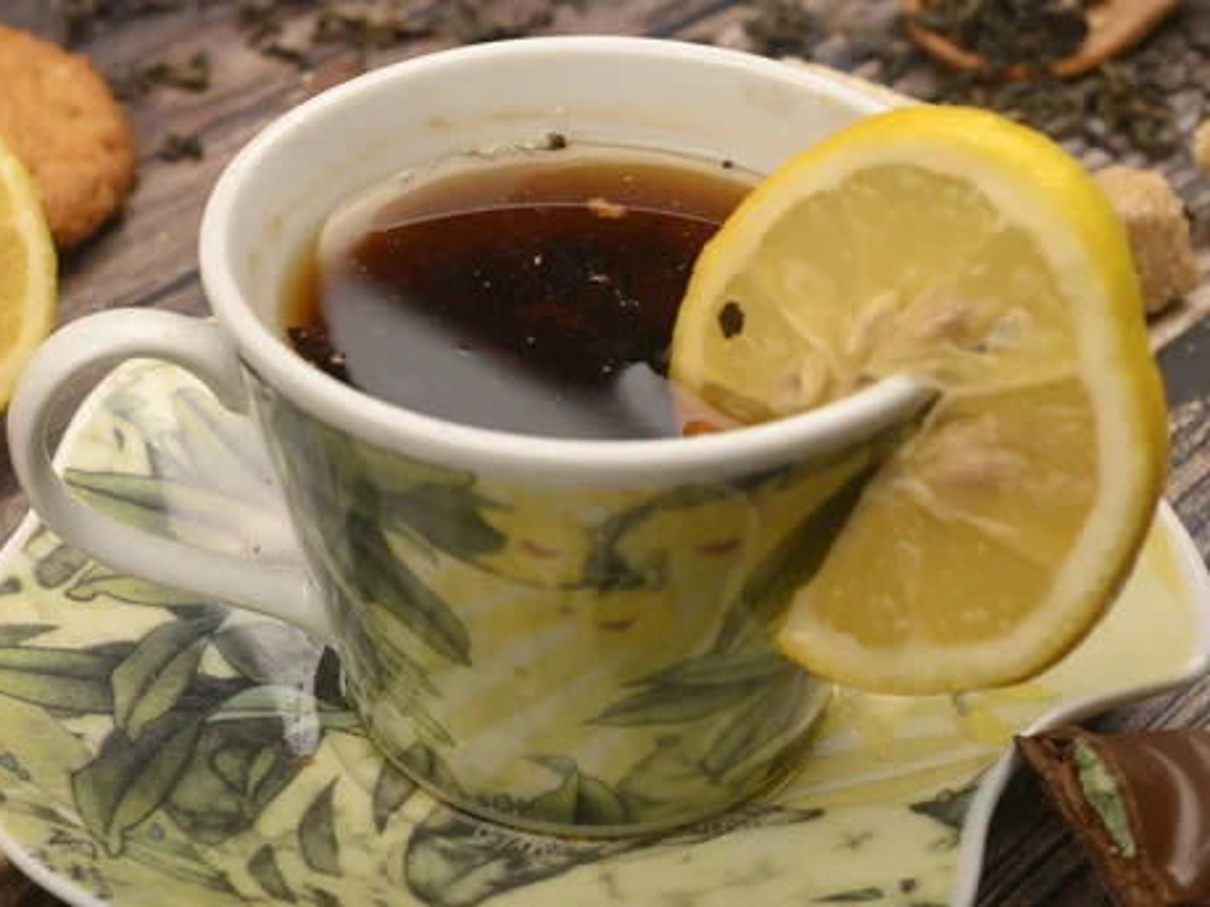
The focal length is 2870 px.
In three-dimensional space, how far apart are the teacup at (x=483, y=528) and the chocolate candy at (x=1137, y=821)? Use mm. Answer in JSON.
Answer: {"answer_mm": 79}
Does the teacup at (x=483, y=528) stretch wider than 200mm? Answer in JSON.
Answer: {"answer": false}
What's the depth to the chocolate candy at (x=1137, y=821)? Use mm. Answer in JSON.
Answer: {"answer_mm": 308}
